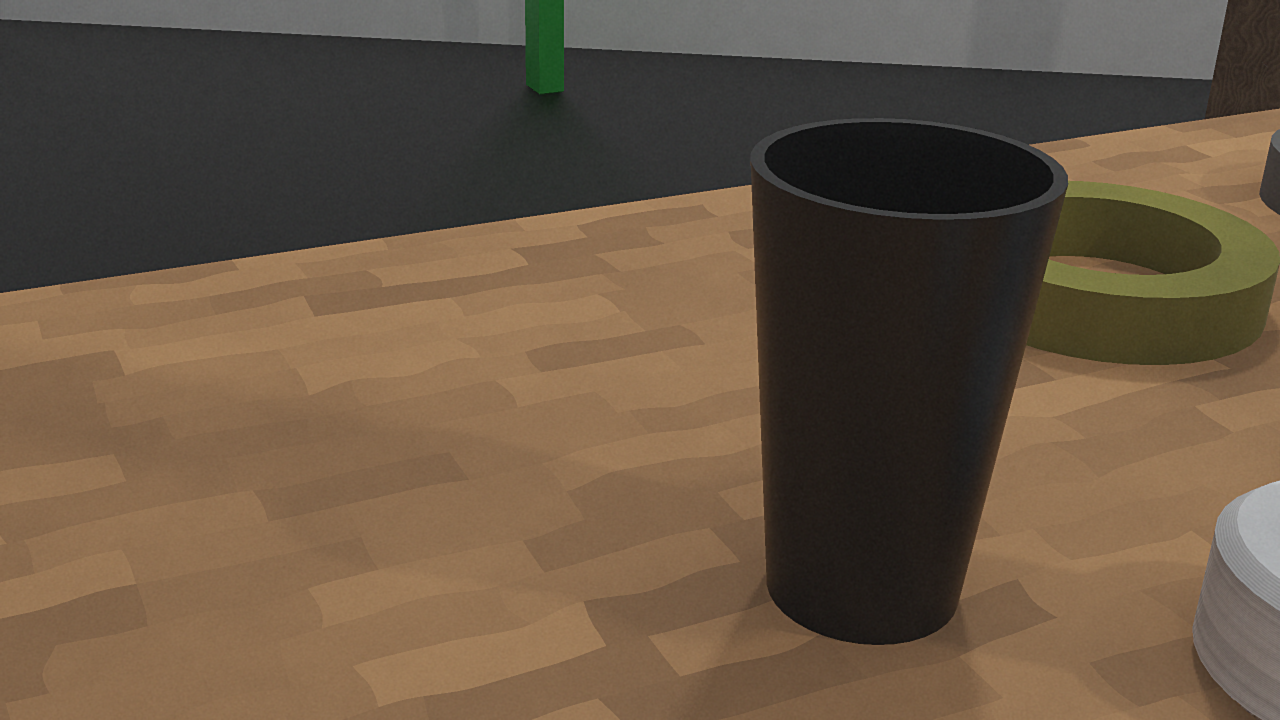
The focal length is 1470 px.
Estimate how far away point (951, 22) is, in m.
3.62
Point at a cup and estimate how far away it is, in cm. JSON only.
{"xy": [888, 357], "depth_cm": 30.2}
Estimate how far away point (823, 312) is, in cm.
30.3
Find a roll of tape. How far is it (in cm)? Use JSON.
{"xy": [1153, 304], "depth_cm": 47.0}
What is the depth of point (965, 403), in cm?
31.0
